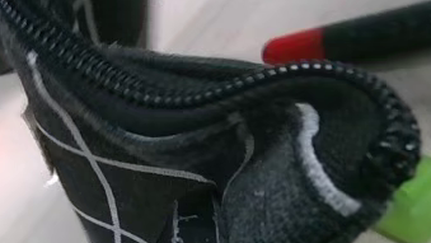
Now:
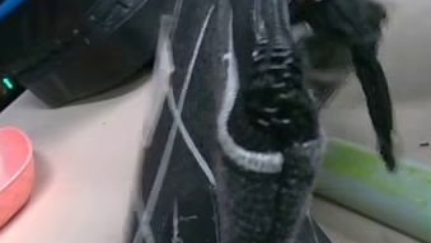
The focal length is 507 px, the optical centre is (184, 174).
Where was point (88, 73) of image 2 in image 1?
hidden
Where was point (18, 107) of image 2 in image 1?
out of view
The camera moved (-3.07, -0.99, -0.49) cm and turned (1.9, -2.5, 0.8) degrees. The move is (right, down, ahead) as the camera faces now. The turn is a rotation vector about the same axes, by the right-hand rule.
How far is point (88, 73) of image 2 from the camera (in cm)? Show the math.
Match in image 1: hidden, so can't triangulate
Depth by eye ≈ 44.2 cm
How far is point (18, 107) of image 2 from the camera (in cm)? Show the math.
Match in image 1: out of view, so can't triangulate
Depth by eye ≈ 63.5 cm
